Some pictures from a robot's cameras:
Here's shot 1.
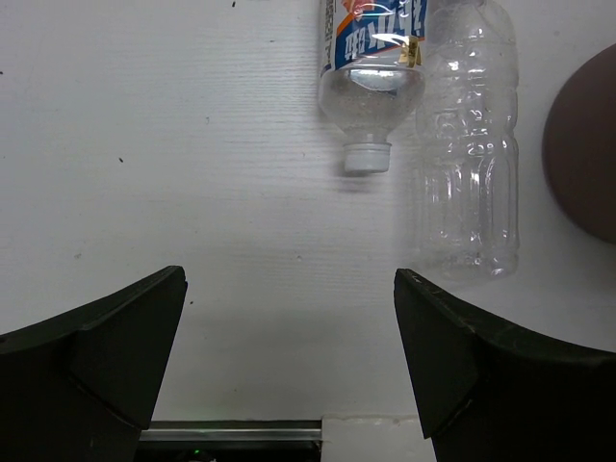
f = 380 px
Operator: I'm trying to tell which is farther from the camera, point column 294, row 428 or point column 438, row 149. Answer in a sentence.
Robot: The more distant is point column 294, row 428.
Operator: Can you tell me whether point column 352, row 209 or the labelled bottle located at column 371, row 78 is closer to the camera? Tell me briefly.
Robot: The labelled bottle located at column 371, row 78.
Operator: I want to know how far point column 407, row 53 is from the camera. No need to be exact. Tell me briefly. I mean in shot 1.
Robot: 22 cm from the camera.
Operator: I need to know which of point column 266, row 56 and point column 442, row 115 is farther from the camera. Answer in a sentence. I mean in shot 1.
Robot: It's point column 266, row 56.
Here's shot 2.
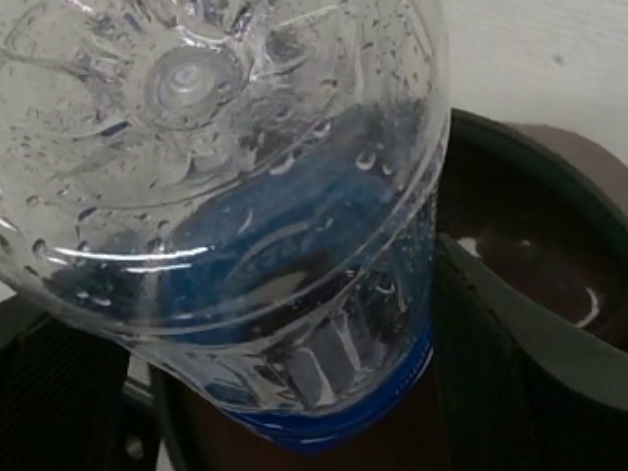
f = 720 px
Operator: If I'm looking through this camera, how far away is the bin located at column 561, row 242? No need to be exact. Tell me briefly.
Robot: About 21 cm.
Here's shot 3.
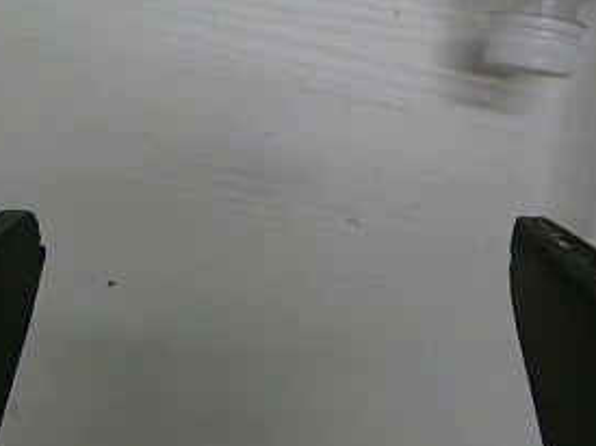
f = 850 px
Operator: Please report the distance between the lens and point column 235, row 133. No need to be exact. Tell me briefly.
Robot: 31 cm, roughly.
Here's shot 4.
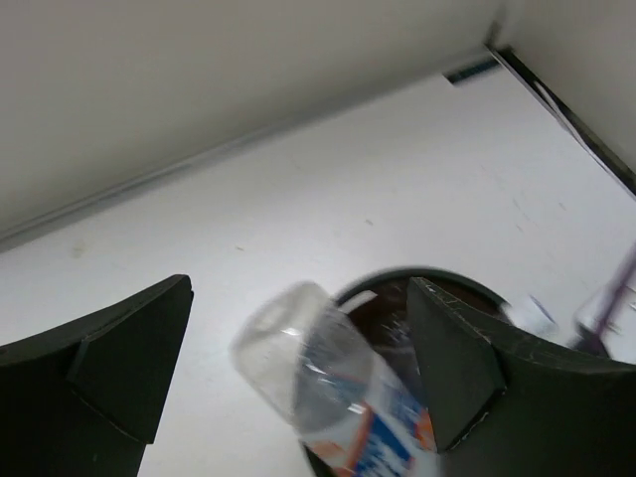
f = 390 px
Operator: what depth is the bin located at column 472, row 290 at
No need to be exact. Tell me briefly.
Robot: 31 cm.
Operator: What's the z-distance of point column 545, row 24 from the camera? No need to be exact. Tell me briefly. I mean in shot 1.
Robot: Roughly 28 cm.
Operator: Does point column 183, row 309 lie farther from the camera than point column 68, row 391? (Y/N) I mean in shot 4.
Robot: Y
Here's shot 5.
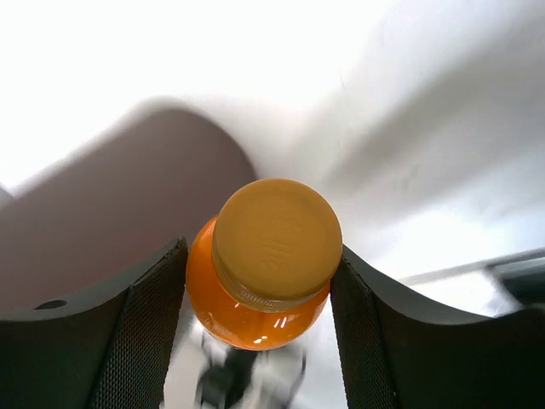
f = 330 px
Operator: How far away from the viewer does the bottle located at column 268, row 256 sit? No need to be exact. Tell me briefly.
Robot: 10 cm.
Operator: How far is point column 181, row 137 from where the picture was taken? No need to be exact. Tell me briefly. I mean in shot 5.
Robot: Approximately 27 cm.
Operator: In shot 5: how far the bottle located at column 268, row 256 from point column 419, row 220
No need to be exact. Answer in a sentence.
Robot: I get 21 cm.
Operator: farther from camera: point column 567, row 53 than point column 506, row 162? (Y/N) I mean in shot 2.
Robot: Y
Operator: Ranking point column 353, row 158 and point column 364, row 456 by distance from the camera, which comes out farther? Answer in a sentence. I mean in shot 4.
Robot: I think point column 353, row 158.
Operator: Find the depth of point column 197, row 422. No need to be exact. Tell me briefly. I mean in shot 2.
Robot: Roughly 29 cm.
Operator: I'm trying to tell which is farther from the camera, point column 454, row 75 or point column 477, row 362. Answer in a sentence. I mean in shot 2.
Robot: Point column 454, row 75 is further.
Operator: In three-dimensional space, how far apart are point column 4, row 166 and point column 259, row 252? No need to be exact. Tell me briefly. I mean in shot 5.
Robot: roughly 77 cm
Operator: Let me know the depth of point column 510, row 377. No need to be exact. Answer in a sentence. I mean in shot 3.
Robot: It's 33 cm away.
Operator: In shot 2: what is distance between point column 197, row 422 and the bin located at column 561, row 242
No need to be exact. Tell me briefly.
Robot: Straight line: 16 cm.
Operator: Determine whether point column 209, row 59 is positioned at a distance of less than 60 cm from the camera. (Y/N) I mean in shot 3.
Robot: Y
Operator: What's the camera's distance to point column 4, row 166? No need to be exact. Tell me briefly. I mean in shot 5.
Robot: Somewhere near 65 cm.
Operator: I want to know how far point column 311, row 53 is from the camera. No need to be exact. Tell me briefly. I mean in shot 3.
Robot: About 31 cm.
